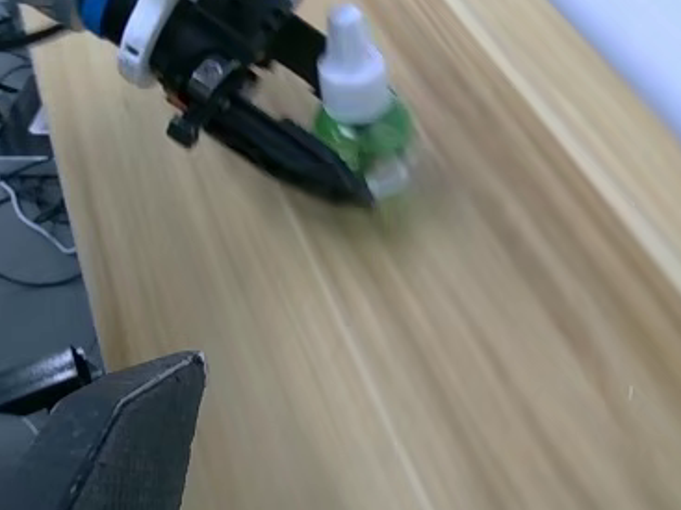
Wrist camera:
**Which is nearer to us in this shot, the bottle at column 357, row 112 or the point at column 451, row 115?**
The bottle at column 357, row 112

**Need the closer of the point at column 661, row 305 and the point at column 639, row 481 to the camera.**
The point at column 639, row 481

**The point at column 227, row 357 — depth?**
294 millimetres

